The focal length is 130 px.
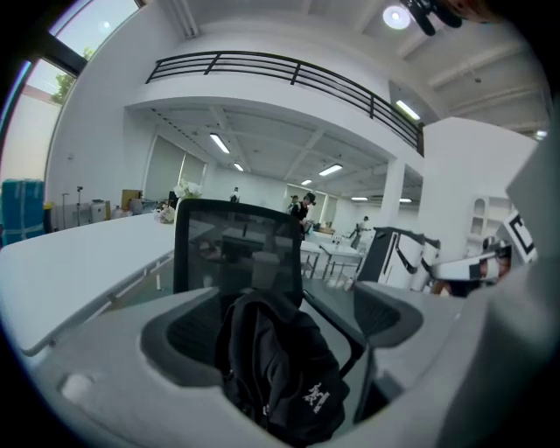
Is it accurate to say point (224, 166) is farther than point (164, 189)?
Yes

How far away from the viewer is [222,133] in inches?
110.81

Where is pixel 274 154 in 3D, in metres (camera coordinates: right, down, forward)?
(-0.306, -2.145, 3.851)

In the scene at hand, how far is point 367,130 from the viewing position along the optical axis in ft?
5.360

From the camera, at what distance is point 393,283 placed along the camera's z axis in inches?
49.79

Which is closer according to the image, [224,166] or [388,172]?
[388,172]

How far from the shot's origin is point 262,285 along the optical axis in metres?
0.462

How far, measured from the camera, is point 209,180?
15.424ft

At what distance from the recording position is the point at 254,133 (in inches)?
108.13

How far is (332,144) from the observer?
259.8 centimetres

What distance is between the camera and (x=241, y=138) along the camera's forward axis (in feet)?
10.174

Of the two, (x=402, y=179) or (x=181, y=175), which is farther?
(x=181, y=175)

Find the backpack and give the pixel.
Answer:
(280, 376)

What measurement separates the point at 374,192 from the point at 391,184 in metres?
3.119

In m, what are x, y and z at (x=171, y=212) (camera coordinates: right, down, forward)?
(-0.763, -0.073, 0.741)

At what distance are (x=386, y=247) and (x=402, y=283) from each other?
509mm

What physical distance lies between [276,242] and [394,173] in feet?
8.639

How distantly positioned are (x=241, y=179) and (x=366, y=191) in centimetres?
498.0
